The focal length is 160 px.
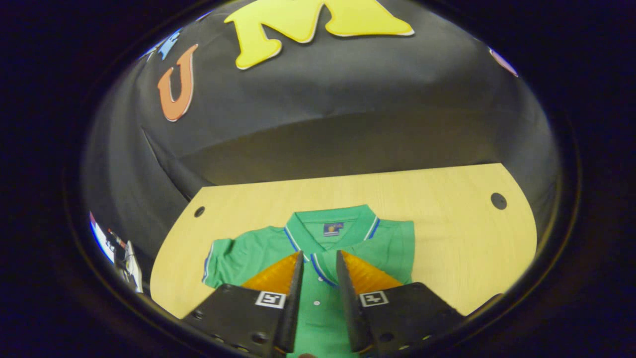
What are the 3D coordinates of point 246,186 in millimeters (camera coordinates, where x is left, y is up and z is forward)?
(224, -10, 454)

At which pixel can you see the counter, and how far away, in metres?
[447, 209], 0.229 metres

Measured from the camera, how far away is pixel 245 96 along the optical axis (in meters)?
0.245

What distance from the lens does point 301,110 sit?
25.7cm

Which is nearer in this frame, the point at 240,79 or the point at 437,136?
the point at 240,79

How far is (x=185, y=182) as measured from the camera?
53.6 centimetres

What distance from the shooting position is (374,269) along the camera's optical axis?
99 mm

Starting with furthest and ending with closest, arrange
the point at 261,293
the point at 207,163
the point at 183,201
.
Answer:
the point at 183,201 → the point at 207,163 → the point at 261,293

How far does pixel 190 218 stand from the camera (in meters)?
0.398

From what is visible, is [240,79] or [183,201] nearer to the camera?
[240,79]

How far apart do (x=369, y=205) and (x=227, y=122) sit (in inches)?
14.74

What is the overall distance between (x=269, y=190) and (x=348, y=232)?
25.0 centimetres

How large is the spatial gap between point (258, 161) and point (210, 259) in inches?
11.69

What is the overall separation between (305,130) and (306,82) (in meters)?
0.108

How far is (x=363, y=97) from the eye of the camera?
0.710 ft

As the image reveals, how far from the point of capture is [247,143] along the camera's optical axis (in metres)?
0.335

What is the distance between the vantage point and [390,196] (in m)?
0.301

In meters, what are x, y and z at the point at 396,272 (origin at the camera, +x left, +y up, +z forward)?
(-0.113, -0.146, 0.173)
